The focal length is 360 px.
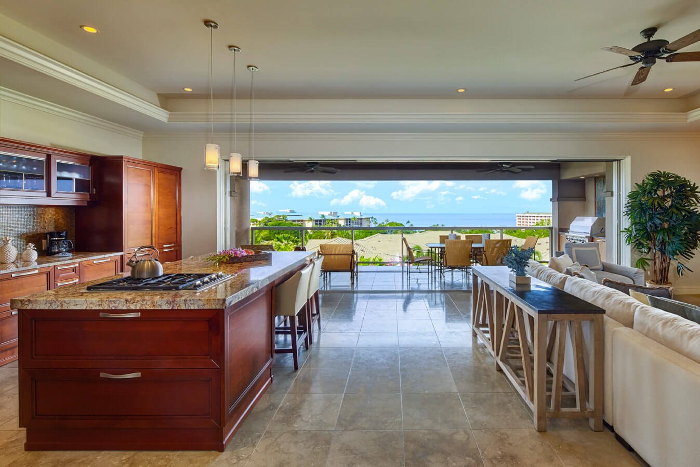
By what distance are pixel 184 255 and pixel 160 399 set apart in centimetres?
372

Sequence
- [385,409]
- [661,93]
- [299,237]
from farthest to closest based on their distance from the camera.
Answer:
[299,237] → [661,93] → [385,409]

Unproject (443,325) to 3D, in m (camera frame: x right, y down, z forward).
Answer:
(1.01, 0.99, 3.93)

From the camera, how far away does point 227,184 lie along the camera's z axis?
17.7 feet

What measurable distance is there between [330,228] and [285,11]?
4.13 metres

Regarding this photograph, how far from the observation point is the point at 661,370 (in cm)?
154

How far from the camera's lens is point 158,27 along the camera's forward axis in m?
2.92

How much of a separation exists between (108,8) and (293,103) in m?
2.23

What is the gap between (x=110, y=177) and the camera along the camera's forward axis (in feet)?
13.3

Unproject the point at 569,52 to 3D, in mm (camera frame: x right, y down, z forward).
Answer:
(2017, -1665, 3346)

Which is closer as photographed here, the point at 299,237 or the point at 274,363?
the point at 274,363

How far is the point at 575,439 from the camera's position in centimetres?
192

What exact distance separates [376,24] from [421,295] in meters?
3.78

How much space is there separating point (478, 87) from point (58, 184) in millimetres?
4610

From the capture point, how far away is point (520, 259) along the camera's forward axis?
8.26 feet

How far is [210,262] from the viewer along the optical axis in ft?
10.4

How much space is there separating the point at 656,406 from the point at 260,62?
3850 mm

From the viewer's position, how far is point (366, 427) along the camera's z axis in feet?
6.77

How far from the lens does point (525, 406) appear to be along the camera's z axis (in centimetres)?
225

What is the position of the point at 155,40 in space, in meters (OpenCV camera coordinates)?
(-1.67, -1.65, 3.12)

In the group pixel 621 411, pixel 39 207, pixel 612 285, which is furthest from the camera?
pixel 39 207

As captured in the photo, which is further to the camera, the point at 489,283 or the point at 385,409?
the point at 489,283
